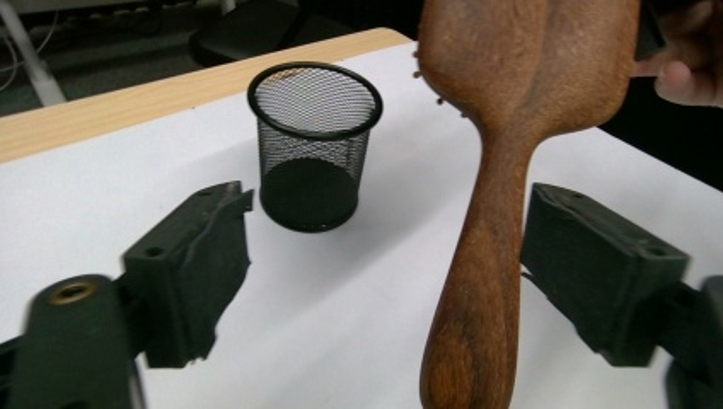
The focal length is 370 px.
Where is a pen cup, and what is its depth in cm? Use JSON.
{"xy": [314, 103], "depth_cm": 28.9}
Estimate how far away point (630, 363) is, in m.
0.076
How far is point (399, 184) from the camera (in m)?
0.344
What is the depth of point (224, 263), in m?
0.086
